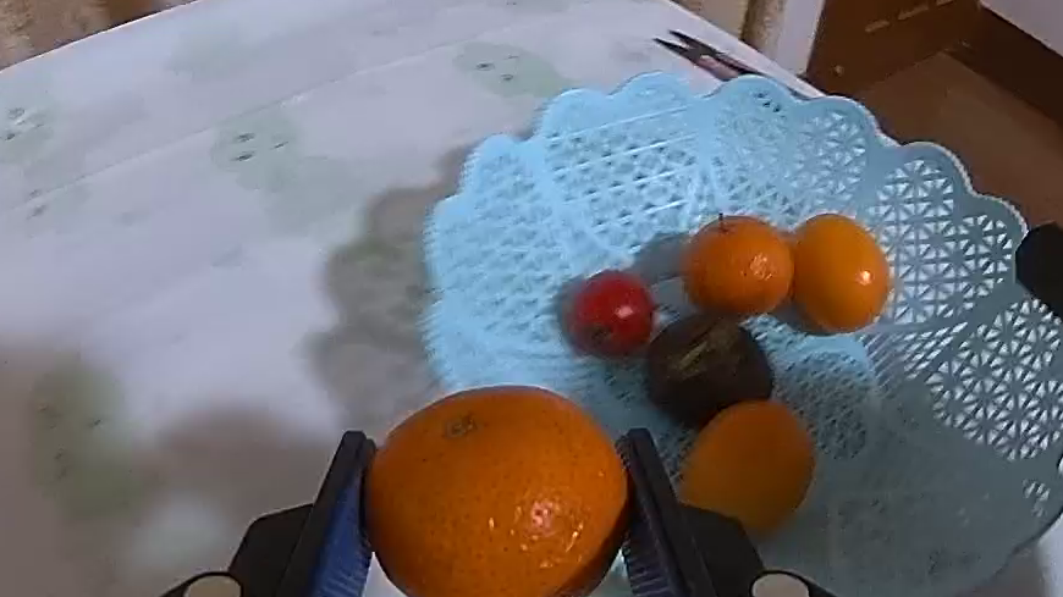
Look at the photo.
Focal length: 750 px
> To crop this photo so the orange at (493, 491) stays in but the dark fruit at (703, 365) is cut off, which side should I trim from, right or left?
right
> Counting the orange at (493, 491) and the dark fruit at (703, 365), how many lie further right in the image than the dark fruit at (703, 365): one or none?
none
> If the rule is 'grab the orange at (493, 491) unless it is farther from the camera than the dark fruit at (703, 365)', should the orange at (493, 491) be grabbed?
yes
> If pixel size alone were used to judge real size, would that method underestimate or overestimate the dark fruit at (703, 365) relative to the orange at (493, 491)?
underestimate
